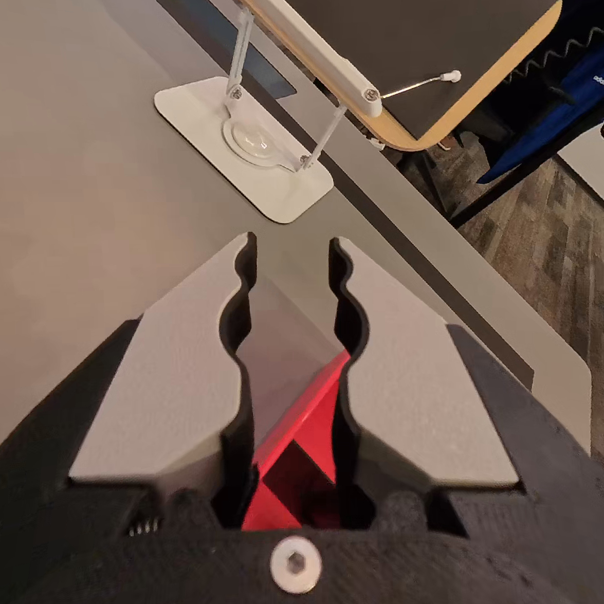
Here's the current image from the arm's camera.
1. Does the spot at pixel <596, 243> or the spot at pixel <509, 432> sit farther from the camera? Answer in JSON.
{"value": "spot at pixel <596, 243>"}
2. How much distance separates the camera from the spot at pixel <596, 222> (cm)? Answer in JSON.
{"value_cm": 376.0}
3. The spot at pixel <320, 258> and the spot at pixel <279, 518>: which of them is farther from the lens? Answer in JSON.
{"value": "spot at pixel <320, 258>"}
